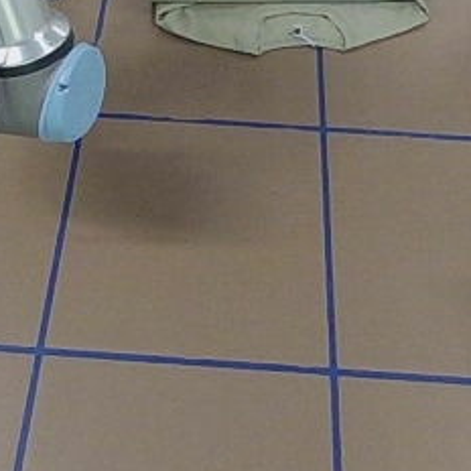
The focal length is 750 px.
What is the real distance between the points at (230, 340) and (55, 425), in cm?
25.5
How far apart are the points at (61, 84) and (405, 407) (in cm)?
61.1
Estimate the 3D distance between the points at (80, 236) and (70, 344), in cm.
16.4
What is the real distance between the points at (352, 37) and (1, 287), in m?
0.740
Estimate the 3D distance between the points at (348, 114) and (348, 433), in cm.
51.8
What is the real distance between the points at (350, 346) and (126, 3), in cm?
73.6
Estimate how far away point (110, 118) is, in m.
1.250
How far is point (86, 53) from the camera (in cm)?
84.4
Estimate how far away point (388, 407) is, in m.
0.979
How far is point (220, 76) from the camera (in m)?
1.302
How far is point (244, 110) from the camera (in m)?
1.260
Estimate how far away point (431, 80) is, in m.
1.299
